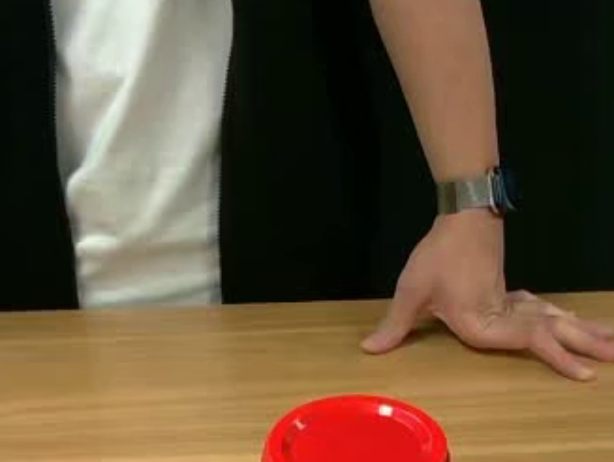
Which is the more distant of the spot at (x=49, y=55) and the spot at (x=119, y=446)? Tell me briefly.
Farther: the spot at (x=49, y=55)
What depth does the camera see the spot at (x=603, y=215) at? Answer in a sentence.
That's 88.1 cm.
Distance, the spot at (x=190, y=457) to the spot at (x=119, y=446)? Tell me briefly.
Around 4.8 cm, point to point.
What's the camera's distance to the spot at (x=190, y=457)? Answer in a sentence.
It's about 42.5 cm away.
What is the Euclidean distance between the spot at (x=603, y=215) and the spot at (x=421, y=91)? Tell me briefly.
Around 43.2 cm, point to point.
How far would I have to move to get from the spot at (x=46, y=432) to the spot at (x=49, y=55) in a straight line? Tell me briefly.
approx 31.3 cm
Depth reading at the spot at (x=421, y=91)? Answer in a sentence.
The depth is 55.7 cm.
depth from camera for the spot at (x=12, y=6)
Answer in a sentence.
I'd say 59.8 cm.
